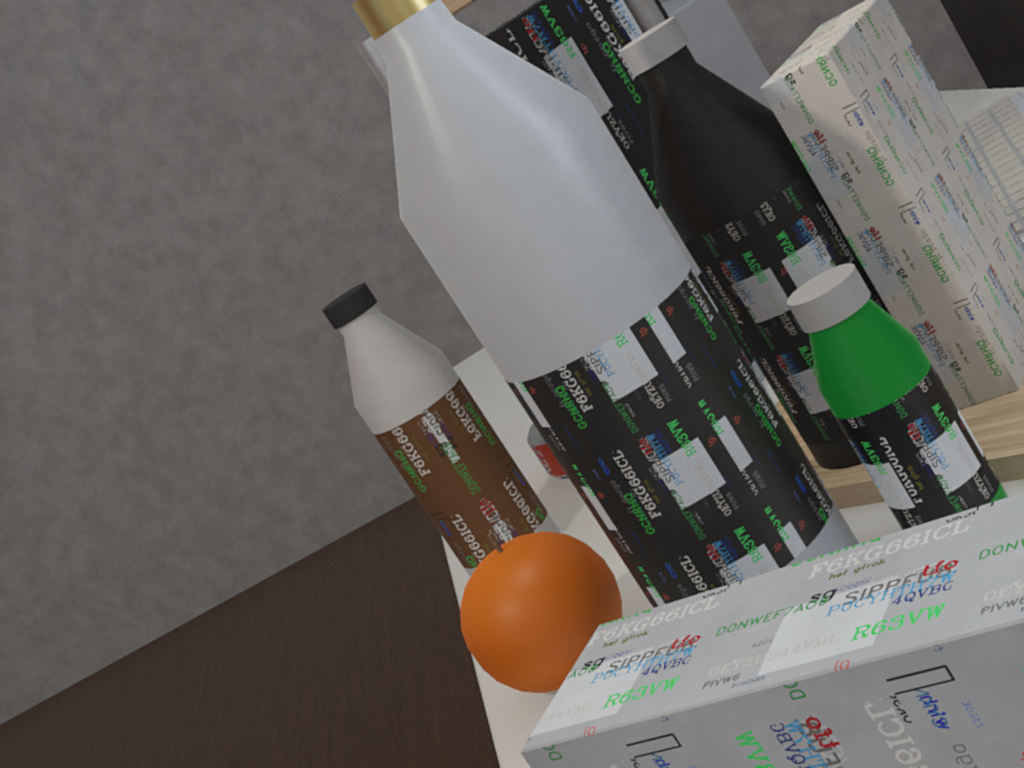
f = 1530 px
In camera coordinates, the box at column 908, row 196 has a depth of 670 mm.
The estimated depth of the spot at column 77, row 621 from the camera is 4756 mm.
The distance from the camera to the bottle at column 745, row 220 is 688 mm.
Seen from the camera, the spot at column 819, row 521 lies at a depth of 610 mm.
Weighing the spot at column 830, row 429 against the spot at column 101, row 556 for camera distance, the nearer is the spot at column 830, row 429.
